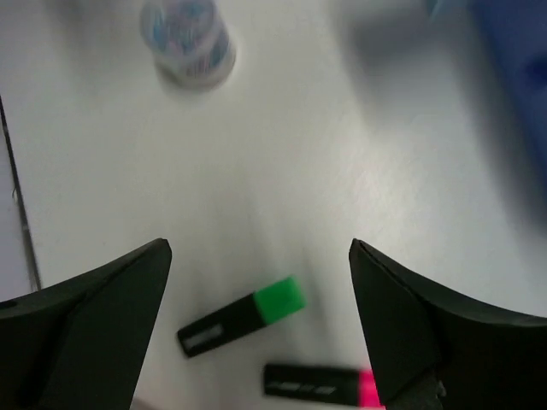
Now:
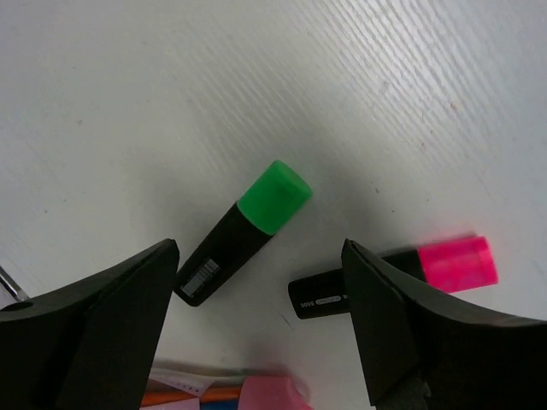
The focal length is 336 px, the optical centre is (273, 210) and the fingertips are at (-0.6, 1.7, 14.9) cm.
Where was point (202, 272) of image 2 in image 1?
[206, 333]
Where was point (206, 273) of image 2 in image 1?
[208, 335]
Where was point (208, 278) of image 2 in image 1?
[209, 339]
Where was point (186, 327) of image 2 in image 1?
[176, 373]
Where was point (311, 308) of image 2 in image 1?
[275, 390]
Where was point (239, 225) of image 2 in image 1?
[248, 308]
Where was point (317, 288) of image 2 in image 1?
[284, 375]
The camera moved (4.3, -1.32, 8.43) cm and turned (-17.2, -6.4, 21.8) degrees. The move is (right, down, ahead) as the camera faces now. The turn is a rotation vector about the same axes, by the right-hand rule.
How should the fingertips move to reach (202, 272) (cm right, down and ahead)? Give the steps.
Match in image 1: (206, 333)
Lens distortion: small
Corrected for the turn = (206, 333) rotated by (17.2, 6.4, -21.8) degrees = (275, 236)
Disparity in x = 275 − 202 = 73 px
Pixels from centre = 275 − 273 = 2 px
Depth = (focal length × move right − pixels from centre × move ahead) / disparity = (336 × 4.3 − 2 × 8.43) / 73 = (1444.8 − 16.86) / 73 = 1427.94 / 73 = 19.6 cm
Right of the camera = (x − centre x) × depth / focal length = (202 − 273) × 19.6 / 336 = -4.1 cm
Down from the camera = (y − centre y) × depth / focal length = (272 − 210) × 19.6 / 336 = 3.6 cm
From the fingertips = (right, down, depth) − fingertips = (-4.1, 3.6, 19.6) − (-0.6, 1.7, 14.9) = (-3.5, 1.9, 4.7) cm
Between the fingers? no
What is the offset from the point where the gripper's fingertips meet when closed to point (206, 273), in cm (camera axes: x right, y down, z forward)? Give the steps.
Match in image 1: (208, 335)
Lens distortion: small
Corrected for the turn = (208, 335) rotated by (17.2, 6.4, -21.8) degrees = (278, 237)
Disparity in x = 278 − 206 = 72 px
Pixels from centre = 278 − 273 = 5 px
Depth = (focal length × move right − pixels from centre × move ahead) / disparity = (336 × 4.3 − 5 × 8.43) / 72 = (1444.8 − 42.15) / 72 = 1402.65 / 72 = 19.5 cm
Right of the camera = (x − centre x) × depth / focal length = (206 − 273) × 19.5 / 336 = -3.9 cm
Down from the camera = (y − centre y) × depth / focal length = (273 − 210) × 19.5 / 336 = 3.7 cm
From the fingertips = (right, down, depth) − fingertips = (-3.9, 3.7, 19.5) − (-0.6, 1.7, 14.9) = (-3.3, 2.0, 4.6) cm
Between the fingers? no
